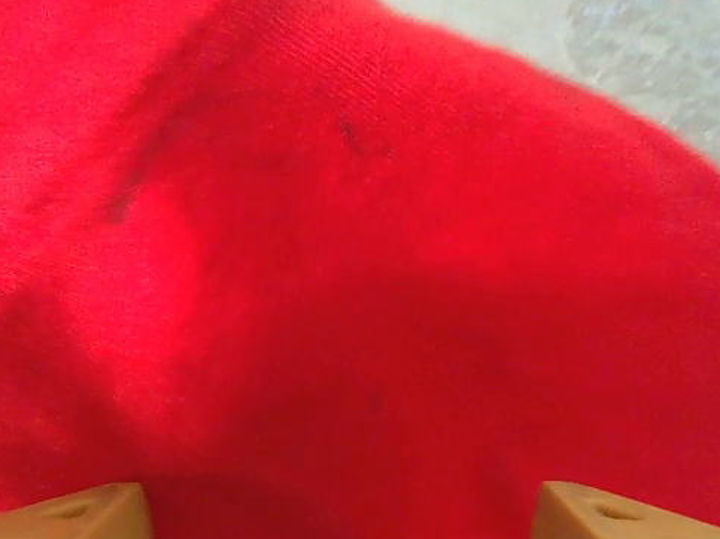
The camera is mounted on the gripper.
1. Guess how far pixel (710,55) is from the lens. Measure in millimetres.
Somewhere near 314 millimetres.
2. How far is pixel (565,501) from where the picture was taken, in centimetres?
Its depth is about 8.3 centimetres.
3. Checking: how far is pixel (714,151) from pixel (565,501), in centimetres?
Roughly 27.0 centimetres.
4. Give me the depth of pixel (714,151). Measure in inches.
Looks like 11.6 inches.
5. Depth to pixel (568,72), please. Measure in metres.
0.341 metres from the camera.
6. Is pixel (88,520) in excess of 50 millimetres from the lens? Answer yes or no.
yes
